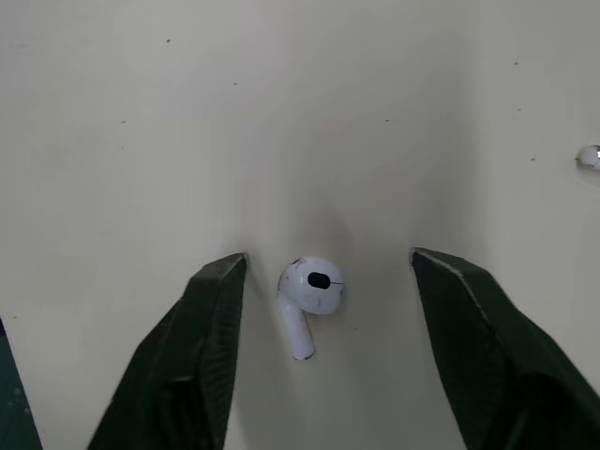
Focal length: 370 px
**Estimate the true distance between the spot at pixel <396, 148> and the spot at pixel <337, 315>.**
roughly 49 mm

**How far does the camera sit from the spot at pixel <322, 331>?**
The camera is 105 mm from the spot at pixel <322, 331>.

**Does the spot at pixel <337, 315> sit beyond the 40 mm mark from the camera?**
Yes

